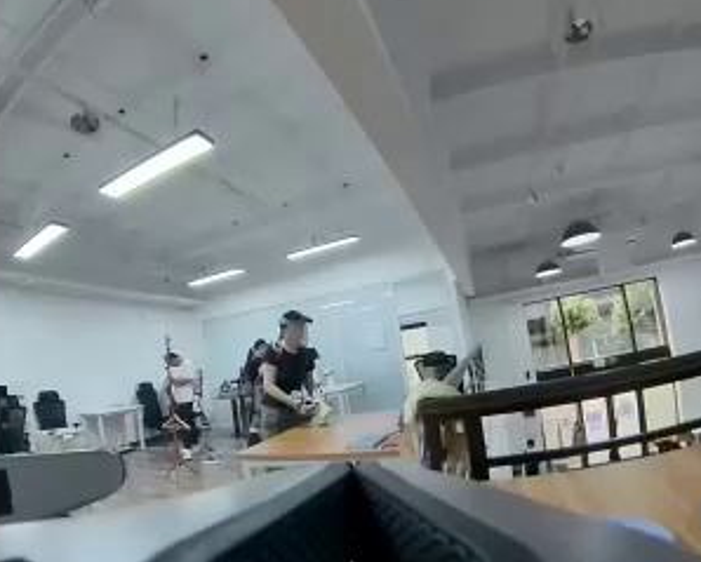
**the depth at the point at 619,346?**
About 565 cm.

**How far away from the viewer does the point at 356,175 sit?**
I'd say 483 cm.

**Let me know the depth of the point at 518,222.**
Maybe 590 cm.

